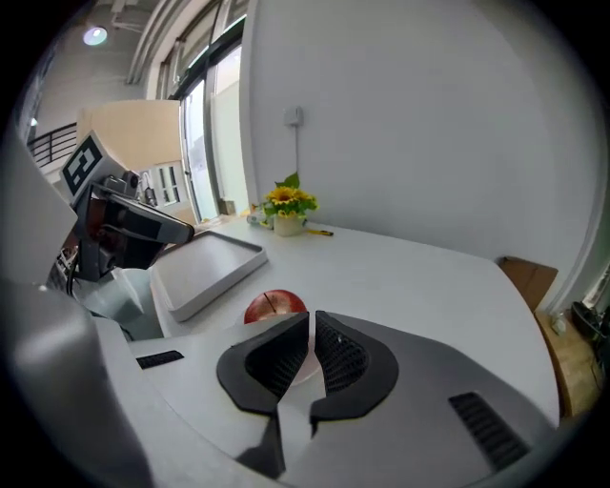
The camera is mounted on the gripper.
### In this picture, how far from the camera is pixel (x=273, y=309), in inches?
It's roughly 6.0 inches from the lens.

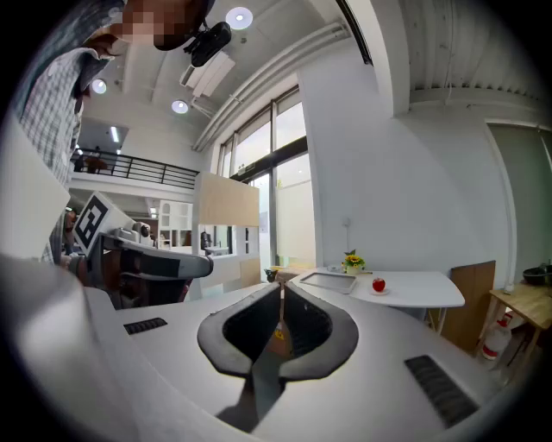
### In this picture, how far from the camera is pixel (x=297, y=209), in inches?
It's roughly 81.1 inches from the lens.

